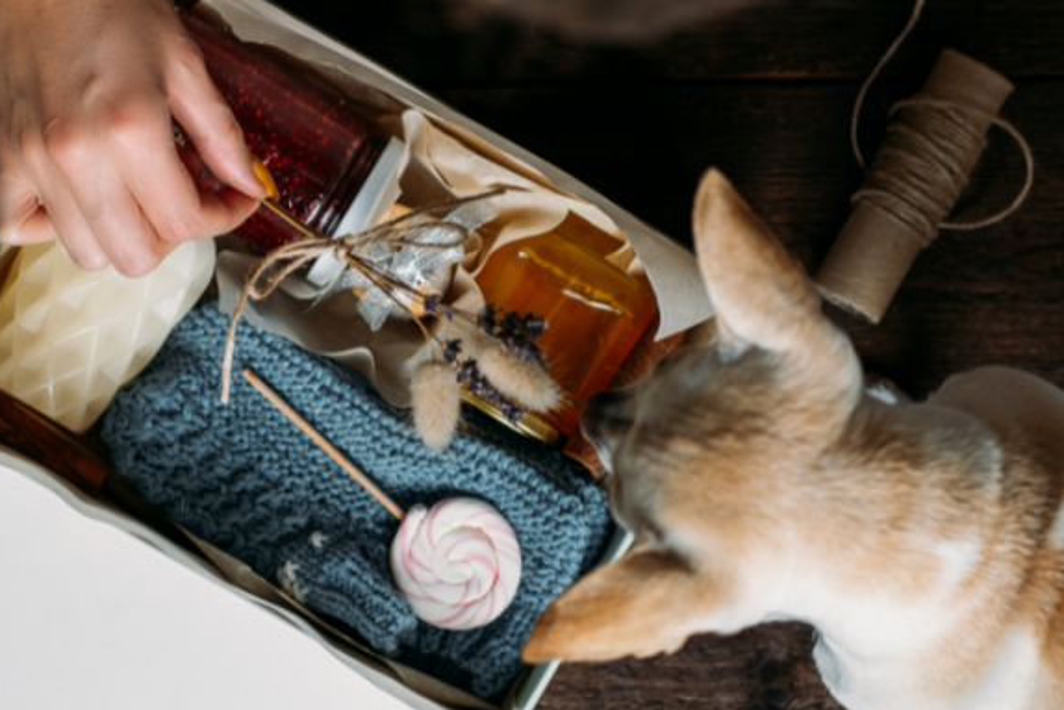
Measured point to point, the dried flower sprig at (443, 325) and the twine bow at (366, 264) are 42 millimetres apart.
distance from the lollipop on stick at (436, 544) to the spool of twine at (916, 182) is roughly 244 millimetres
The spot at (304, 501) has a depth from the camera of 553 millimetres.
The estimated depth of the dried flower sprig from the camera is 540 millimetres.
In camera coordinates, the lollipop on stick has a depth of 534 millimetres.
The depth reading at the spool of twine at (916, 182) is 566 millimetres.
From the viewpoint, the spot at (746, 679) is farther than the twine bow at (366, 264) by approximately 88 millimetres.
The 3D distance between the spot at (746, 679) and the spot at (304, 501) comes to 214 millimetres.
